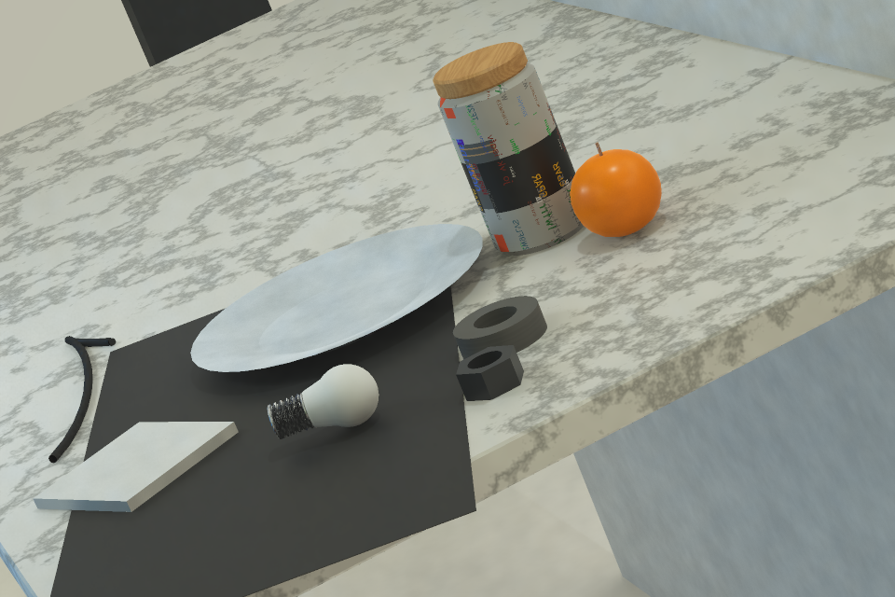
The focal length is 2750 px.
Estimate how far from the lens the spot at (557,97) is. Tell me briefly.
Answer:
Around 2.44m.
The plate at (337,298) further away than the nut at (489,373)?
Answer:
yes
Guess how far the spot at (533,215) is from the lens. Tell me briefly.
Answer:
Roughly 2.04m from the viewpoint.
Work out how far the tile at (135,465) is from the camera's viewpoint. Tell me briefly.
Answer:
Roughly 1.93m from the viewpoint.
